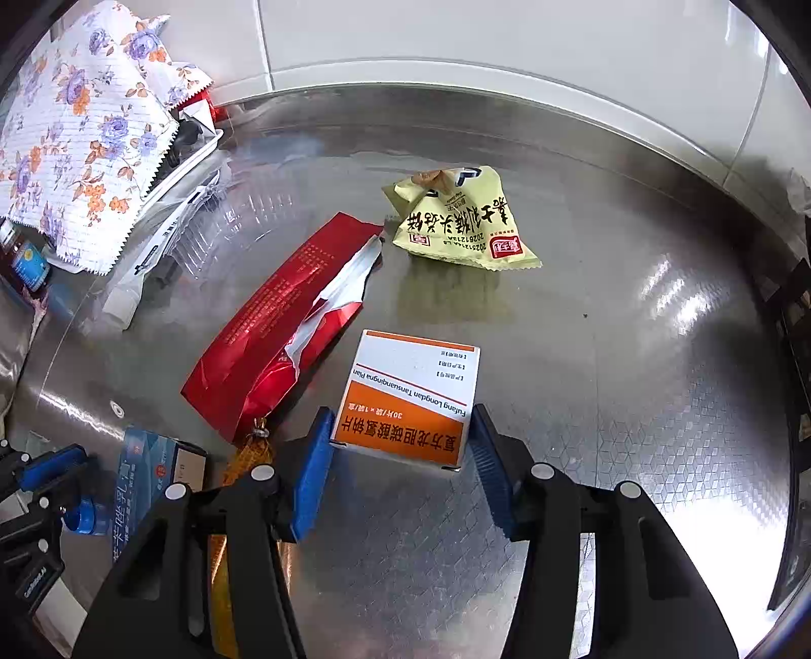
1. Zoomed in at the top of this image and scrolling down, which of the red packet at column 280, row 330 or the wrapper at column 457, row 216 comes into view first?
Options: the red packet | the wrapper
the wrapper
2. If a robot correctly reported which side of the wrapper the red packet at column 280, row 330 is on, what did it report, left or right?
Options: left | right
left
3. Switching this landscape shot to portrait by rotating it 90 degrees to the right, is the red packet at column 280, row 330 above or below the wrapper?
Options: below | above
above
